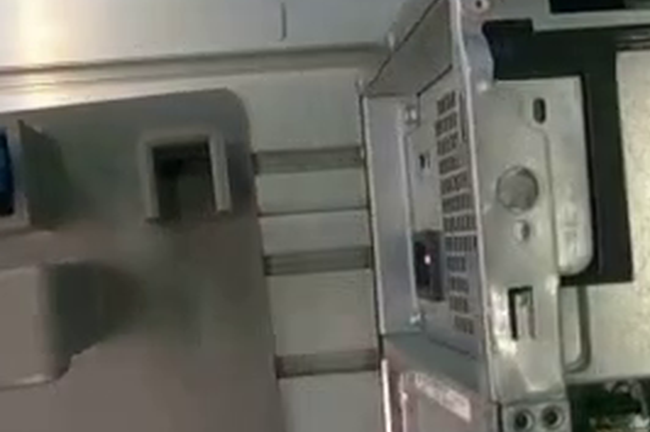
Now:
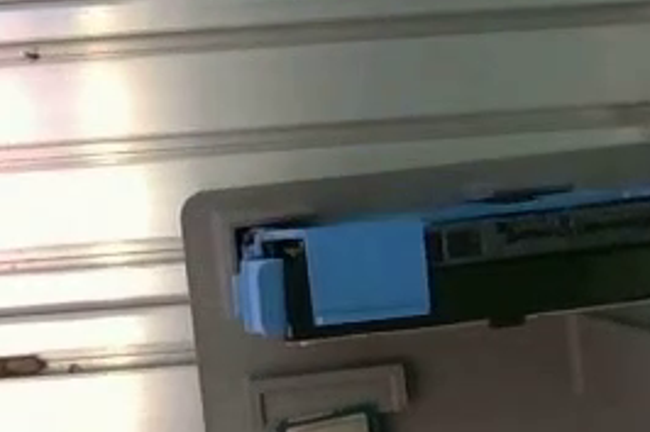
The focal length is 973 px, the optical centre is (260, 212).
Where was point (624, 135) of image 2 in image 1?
[128, 91]
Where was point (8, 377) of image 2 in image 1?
out of view
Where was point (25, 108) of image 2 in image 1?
out of view
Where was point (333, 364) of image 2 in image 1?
out of view
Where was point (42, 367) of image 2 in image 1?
out of view
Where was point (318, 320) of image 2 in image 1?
out of view
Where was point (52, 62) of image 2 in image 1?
out of view
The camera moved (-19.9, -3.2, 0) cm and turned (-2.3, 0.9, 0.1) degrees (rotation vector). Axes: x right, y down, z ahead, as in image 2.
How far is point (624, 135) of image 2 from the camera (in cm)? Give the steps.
In image 1: (128, 91)
Lens distortion: small
Corrected for the turn = (128, 91) rotated by (2.3, -0.9, -0.1) degrees = (111, 51)
Shift in x = 111 − 624 = -513 px
Pixels from centre = 111 − 260 = -149 px
Depth = (focal length × move right − pixels from centre × move ahead) / shift = (973 × (-19.9) − (-149) × 0) / (-513) = (-19362.7 − 0) / (-513) = -19362.7 / (-513) = 37.7 cm
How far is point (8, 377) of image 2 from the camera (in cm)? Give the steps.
In image 1: out of view, so can't triangulate
Depth by eye ≈ 37.2 cm
